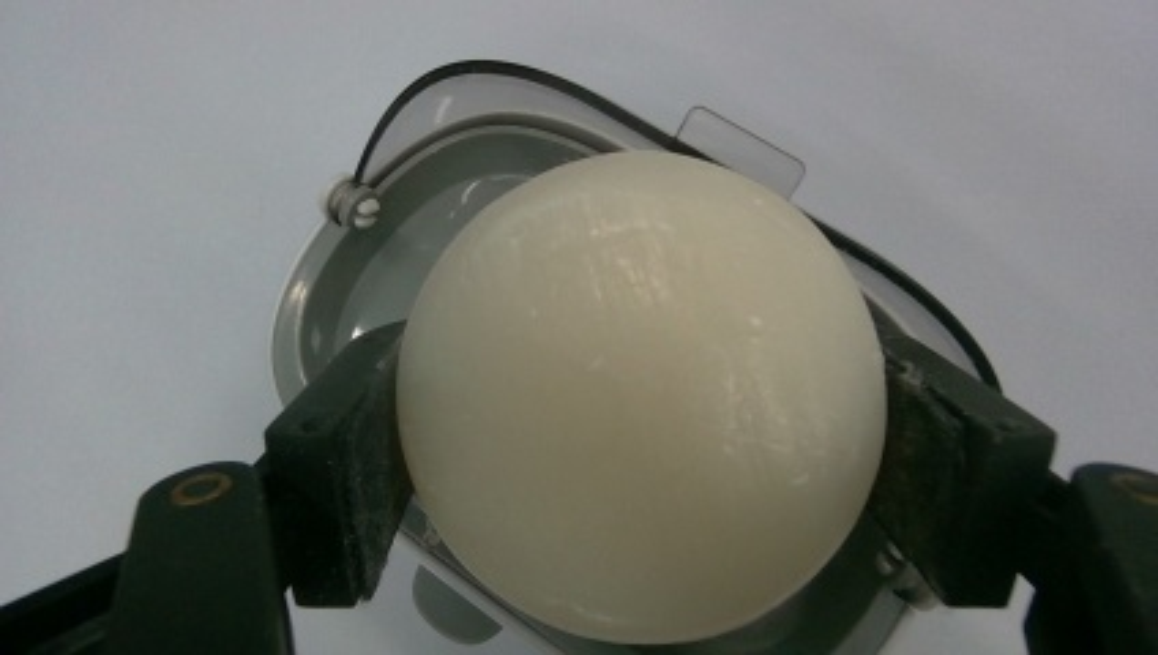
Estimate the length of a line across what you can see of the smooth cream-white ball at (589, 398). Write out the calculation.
Physical size ≈ 6.5 cm
Edges: (397, 398), (886, 398)
Size in the image = 886 − 397 = 489 px
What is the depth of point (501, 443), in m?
0.076
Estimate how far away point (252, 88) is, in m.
0.179
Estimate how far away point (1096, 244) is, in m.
0.141
